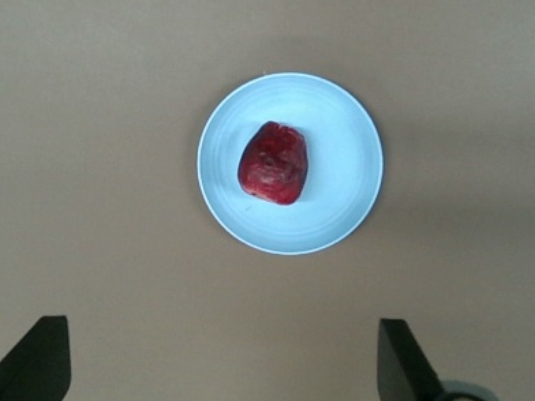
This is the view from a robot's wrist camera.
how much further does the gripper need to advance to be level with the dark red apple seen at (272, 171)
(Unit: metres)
0.346 metres
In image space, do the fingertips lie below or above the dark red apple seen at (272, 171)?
Below
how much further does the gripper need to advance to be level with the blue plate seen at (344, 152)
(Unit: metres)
0.419 metres
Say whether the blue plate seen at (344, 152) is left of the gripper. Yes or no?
No
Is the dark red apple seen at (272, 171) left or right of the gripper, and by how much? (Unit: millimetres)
Right by 24 millimetres
